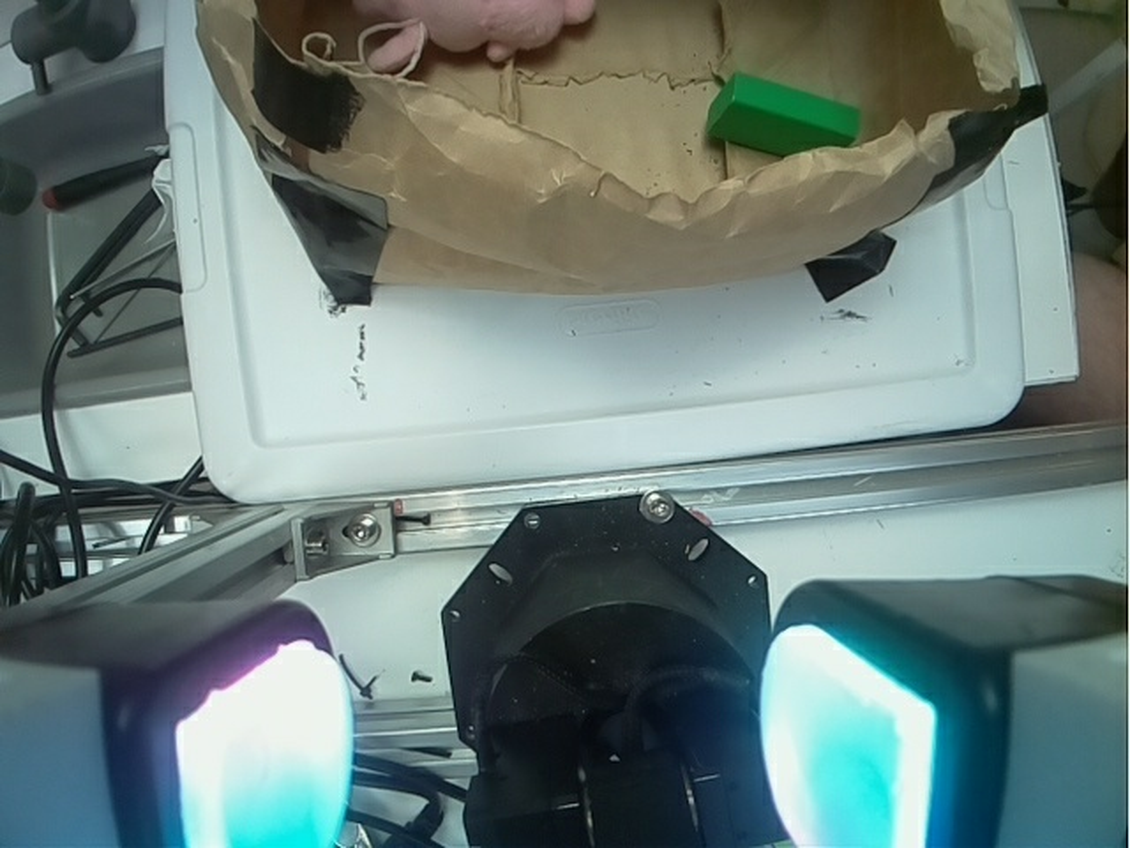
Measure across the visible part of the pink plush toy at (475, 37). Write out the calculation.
Real span ~ 9.1 cm
Opposite edges: (362, 37), (553, 37)
Apparent span = 553 - 362 = 191 px
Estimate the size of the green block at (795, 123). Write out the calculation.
Real span ~ 6.6 cm
Opposite edges: (713, 101), (854, 140)
Apparent span = sqrt((854 - 713)**2 + (140 - 101)**2) = 146 px
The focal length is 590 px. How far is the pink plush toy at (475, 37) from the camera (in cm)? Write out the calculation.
Depth = focal length * real span / apparent span = 590 * 9.1 / 191 = 28.1 cm
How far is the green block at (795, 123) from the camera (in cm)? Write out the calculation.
Depth = focal length * real span / apparent span = 590 * 6.6 / 146 = 26.7 cm
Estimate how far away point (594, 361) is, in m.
0.292
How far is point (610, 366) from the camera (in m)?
0.292
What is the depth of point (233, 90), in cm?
17.4
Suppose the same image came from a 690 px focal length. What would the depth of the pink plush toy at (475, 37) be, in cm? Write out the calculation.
Depth = focal length * real span / apparent span = 690 * 9.1 / 191 = 32.9 cm
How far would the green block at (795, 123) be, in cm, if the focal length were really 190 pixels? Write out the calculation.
Depth = focal length * real span / apparent span = 190 * 6.6 / 146 = 8.6 cm
